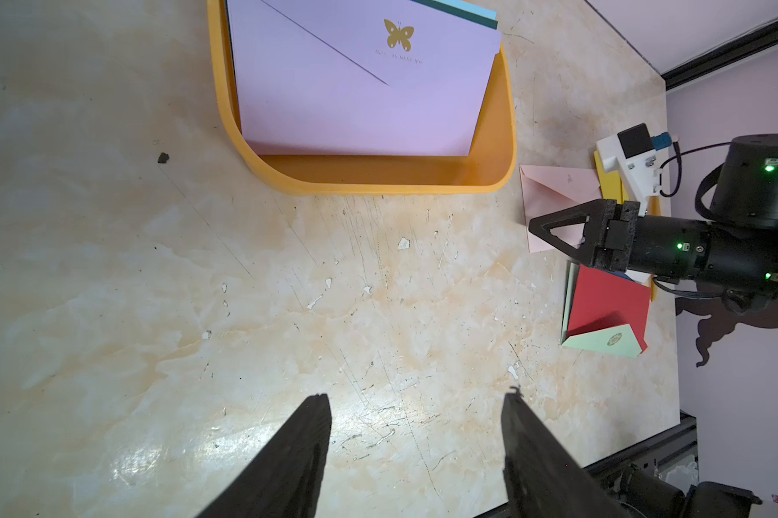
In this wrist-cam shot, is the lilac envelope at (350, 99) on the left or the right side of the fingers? left
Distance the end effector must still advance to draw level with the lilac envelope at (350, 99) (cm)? 18.6
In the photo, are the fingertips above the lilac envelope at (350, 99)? no
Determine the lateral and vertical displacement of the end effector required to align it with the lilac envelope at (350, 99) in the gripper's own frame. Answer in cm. 4.5 to the left and 8.3 up
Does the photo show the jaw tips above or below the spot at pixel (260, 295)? below
